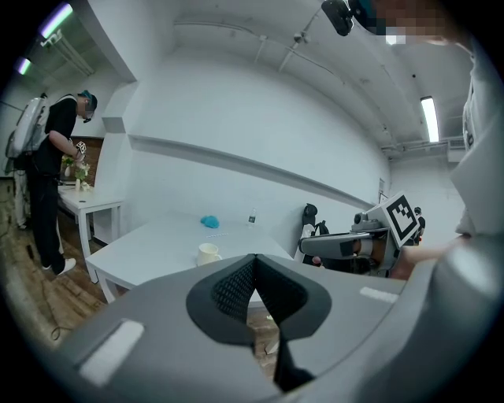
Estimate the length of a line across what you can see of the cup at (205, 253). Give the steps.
Actual size ≈ 9.4 cm
Edge pixels: (196, 256), (218, 249)
Size in the image = √((218 - 196)² + (256 - 249)²) = 23 px
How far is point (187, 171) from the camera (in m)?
1.231
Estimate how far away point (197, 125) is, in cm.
107.9
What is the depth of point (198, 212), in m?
1.307
